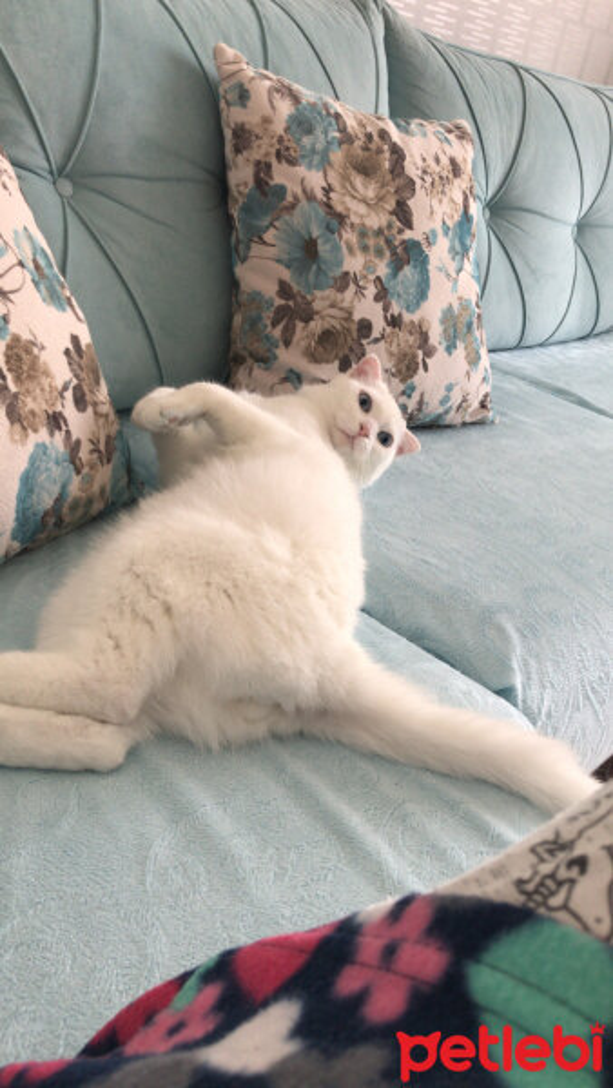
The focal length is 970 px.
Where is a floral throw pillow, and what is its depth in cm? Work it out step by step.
Position in the image: (350, 245)
Edges: (223, 46), (448, 423)
Span in the image = √((448 - 223)² + (423 - 46)²) = 439 px
True span ≈ 50.0 cm
Depth = focal length × true span / span in the image = 970 × 50.0 / 439 = 110.5 cm
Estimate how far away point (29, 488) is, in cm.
75.7
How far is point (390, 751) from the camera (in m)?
0.72
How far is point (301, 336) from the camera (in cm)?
109.5
